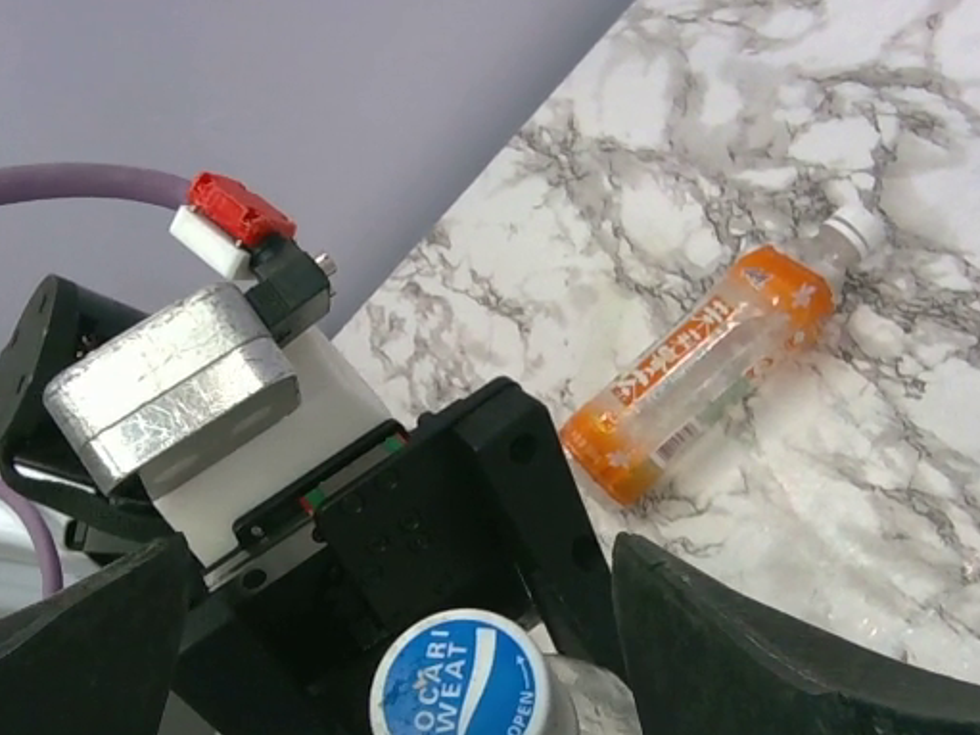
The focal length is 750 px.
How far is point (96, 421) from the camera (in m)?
0.134
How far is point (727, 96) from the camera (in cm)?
56.2
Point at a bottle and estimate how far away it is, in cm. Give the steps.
Pixel: (768, 308)
Edge pixels: (591, 475), (868, 212)
Size in the image = √((868 − 591)² + (475 − 212)²) = 382 px
Physical size ≈ 21.3 cm
Distance = focal length × physical size ÷ size in the image = 750 × 21.3 ÷ 382 = 41.8 cm
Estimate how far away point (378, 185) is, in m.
0.708
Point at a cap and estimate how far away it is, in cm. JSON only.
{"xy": [472, 720], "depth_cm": 11.3}
